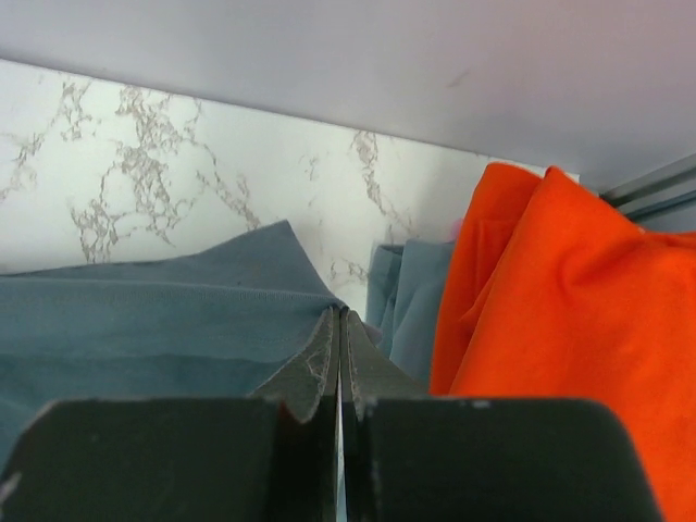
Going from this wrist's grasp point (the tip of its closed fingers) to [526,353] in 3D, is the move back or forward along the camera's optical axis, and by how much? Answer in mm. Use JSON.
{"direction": "forward", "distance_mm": 59}

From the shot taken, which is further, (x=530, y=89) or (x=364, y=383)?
(x=530, y=89)

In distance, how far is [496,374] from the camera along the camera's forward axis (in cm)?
20.4

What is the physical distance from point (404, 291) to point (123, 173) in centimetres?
20.5

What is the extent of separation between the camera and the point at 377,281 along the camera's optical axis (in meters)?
0.308

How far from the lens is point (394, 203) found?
0.328 metres

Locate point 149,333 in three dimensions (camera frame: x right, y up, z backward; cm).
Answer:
(-10.9, -4.0, -23.6)

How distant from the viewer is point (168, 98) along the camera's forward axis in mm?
302

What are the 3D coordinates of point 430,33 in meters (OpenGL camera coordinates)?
(0.046, 0.126, -0.232)

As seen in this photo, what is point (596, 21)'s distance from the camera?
0.213 metres

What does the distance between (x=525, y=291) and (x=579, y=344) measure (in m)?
0.038

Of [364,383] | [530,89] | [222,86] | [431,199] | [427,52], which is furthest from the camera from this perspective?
[431,199]

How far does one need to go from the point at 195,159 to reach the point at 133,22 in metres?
0.088

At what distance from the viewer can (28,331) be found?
9.28 inches

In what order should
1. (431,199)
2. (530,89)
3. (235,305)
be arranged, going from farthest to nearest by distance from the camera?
(431,199) → (530,89) → (235,305)

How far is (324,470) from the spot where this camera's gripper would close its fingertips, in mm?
92

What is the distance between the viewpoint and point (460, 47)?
24.0 centimetres

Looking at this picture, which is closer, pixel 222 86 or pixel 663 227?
pixel 222 86

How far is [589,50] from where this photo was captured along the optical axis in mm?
233

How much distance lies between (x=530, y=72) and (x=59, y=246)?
312 millimetres

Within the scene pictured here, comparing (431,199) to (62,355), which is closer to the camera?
(62,355)

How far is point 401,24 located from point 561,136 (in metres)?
0.163

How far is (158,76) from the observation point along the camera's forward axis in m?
0.291

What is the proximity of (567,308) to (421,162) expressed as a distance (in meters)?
0.168

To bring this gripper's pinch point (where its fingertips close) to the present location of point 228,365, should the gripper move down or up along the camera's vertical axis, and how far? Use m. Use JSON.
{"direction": "down", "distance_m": 0.039}

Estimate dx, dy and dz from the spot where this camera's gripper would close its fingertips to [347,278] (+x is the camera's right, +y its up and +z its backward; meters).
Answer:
(0.003, 0.009, -0.159)

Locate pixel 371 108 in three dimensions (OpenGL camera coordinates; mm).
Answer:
(18, 111, -305)
